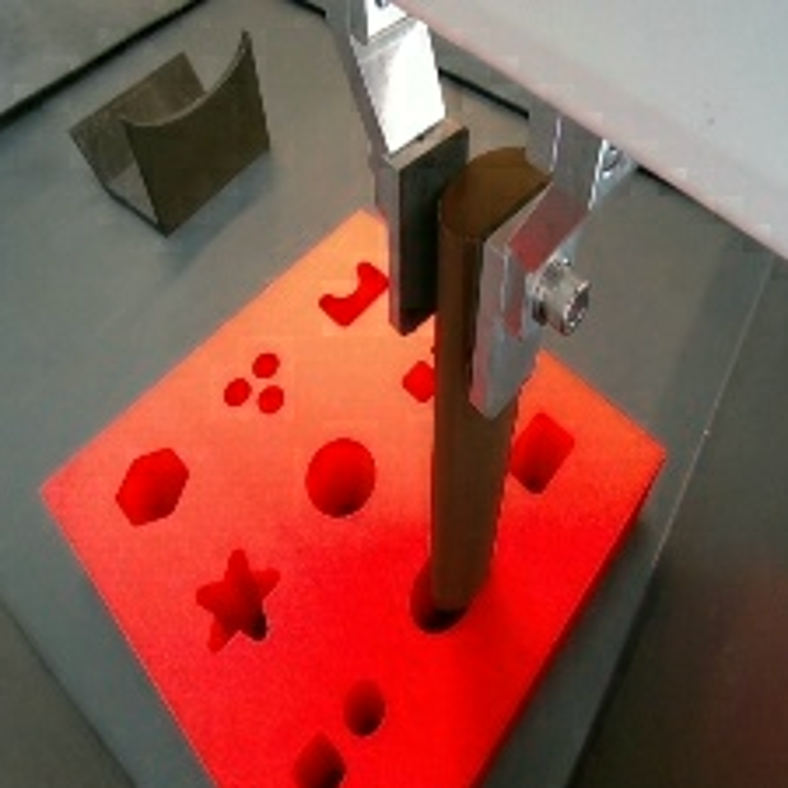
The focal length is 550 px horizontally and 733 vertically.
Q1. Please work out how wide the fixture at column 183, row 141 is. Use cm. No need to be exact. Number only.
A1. 15

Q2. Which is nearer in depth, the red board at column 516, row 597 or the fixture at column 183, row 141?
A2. red board

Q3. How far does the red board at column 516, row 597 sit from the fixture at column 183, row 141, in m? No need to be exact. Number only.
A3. 0.37

